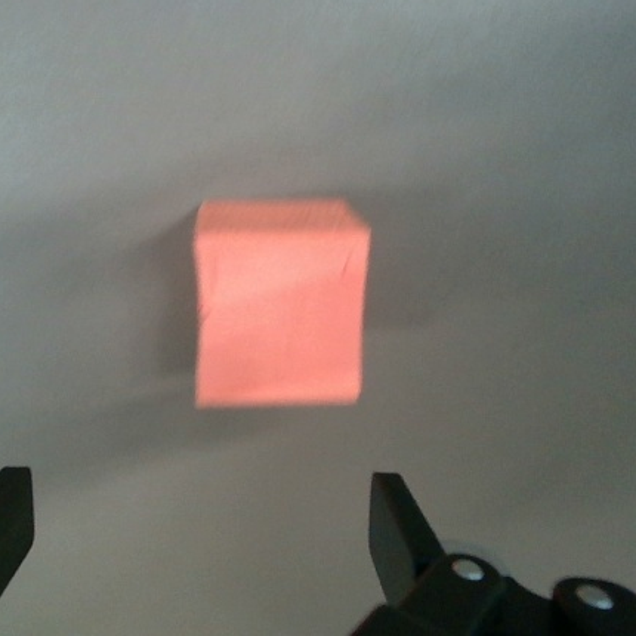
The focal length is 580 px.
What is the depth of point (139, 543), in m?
0.29
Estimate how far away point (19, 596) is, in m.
0.31
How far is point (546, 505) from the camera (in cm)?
29.2
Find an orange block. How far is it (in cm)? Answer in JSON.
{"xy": [281, 262], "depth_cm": 19.0}
